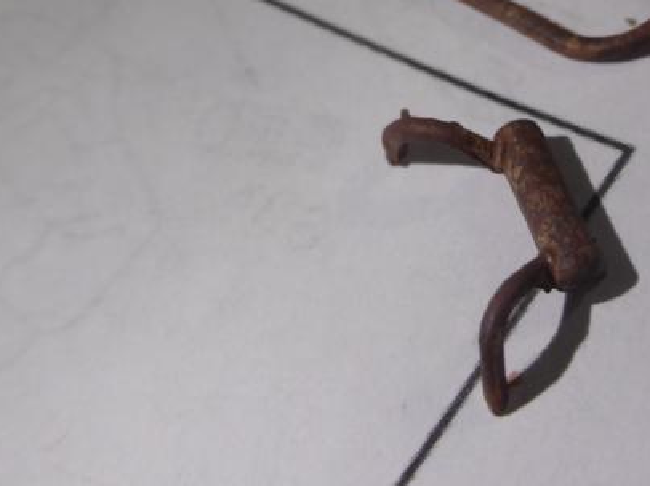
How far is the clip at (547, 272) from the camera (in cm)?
8.5
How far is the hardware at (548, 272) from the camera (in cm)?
8.5
